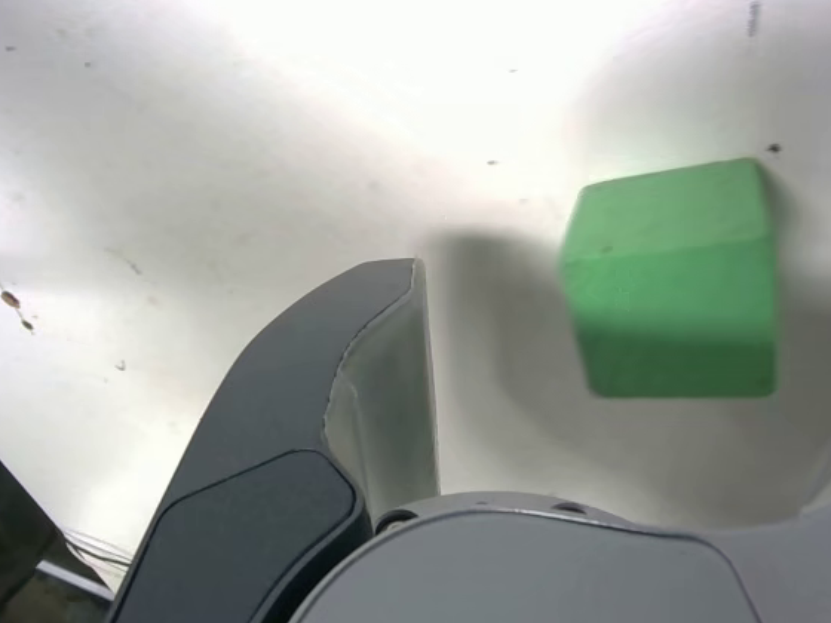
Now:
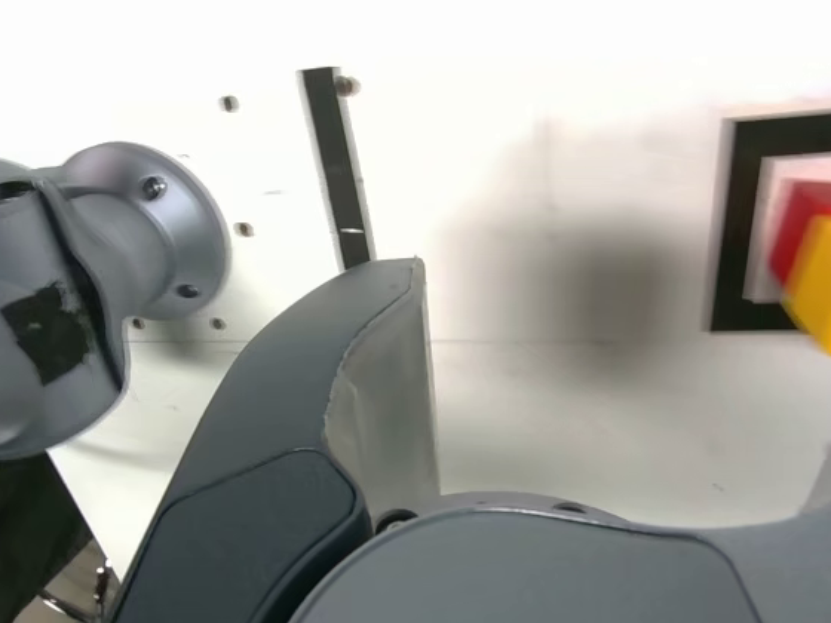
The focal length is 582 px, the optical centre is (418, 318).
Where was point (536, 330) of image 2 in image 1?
out of view
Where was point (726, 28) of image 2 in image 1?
out of view
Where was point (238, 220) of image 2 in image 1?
out of view
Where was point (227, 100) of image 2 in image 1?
out of view
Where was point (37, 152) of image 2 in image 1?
out of view
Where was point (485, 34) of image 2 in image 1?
out of view
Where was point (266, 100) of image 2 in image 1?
out of view
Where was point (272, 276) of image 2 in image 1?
out of view
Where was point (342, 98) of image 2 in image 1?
out of view
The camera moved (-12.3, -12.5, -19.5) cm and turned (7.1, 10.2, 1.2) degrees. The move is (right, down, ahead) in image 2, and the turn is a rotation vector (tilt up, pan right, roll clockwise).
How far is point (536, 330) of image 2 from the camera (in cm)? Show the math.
In image 1: out of view, so can't triangulate
Estimated depth ≈ 31.6 cm
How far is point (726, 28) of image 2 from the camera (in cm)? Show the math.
In image 1: out of view, so can't triangulate
Estimated depth ≈ 23.2 cm
